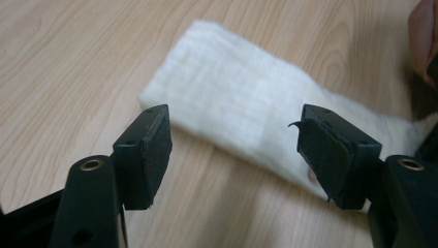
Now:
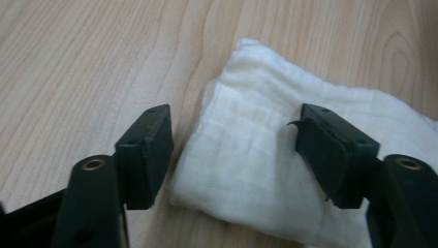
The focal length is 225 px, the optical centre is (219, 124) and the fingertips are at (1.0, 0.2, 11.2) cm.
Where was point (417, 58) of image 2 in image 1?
[348, 70]
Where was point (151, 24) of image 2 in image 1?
[154, 32]
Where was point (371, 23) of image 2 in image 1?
[316, 43]
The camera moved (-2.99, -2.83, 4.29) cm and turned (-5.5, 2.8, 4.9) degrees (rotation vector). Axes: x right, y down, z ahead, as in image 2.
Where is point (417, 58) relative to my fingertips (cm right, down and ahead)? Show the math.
Match in image 1: (348, 70)
Lens distortion: small
Without the rotation = (348, 70) rotated by (5.5, -2.8, -4.9) degrees = (331, 38)
Parallax in x = 331 − 417 = -86 px
Pixels from centre = 331 − 219 = 112 px
Depth = (focal length × move right − pixels from centre × move ahead) / parallax = (225 × (-2.99) − 112 × 4.29) / (-86) = (-672.75 − 480.48) / (-86) = -1153.23 / (-86) = 13.4 cm
Right of the camera ≈ 12.0 cm
Down from the camera ≈ -4.0 cm
From the fingertips = (right, down, depth) − fingertips = (12.0, -4.0, 13.4) − (1.0, 0.2, 11.2) = (11.0, -4.2, 2.2) cm
Is that point where the fingertips would close? no
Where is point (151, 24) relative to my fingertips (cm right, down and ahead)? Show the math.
Match in image 1: (154, 32)
Lens distortion: small
Without the rotation = (154, 32) rotated by (5.5, -2.8, -4.9) degrees = (130, 11)
Parallax in x = 130 − 151 = -21 px
Pixels from centre = 130 − 219 = -89 px
Depth = (focal length × move right − pixels from centre × move ahead) / parallax = (225 × (-2.99) − (-89) × 4.29) / (-21) = (-672.75 − (-381.81)) / (-21) = -290.94 / (-21) = 13.9 cm
Right of the camera = (x − centre x) × depth / focal length = (151 − 219) × 13.9 / 225 = -4.2 cm
Down from the camera = (y − centre y) × depth / focal length = (24 − 124) × 13.9 / 225 = -6.2 cm
From the fingertips = (right, down, depth) − fingertips = (-4.2, -6.2, 13.9) − (1.0, 0.2, 11.2) = (-5.2, -6.4, 2.7) cm
Is that point where the fingertips would close? no
